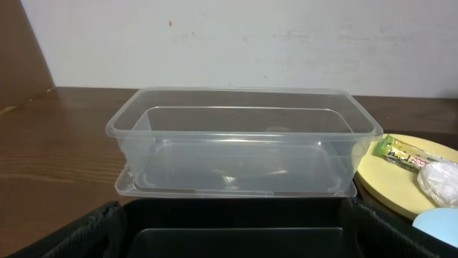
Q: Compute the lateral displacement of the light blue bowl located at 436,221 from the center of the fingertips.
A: right by 0.205 metres
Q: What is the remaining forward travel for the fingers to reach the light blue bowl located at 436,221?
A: ~0.095 metres
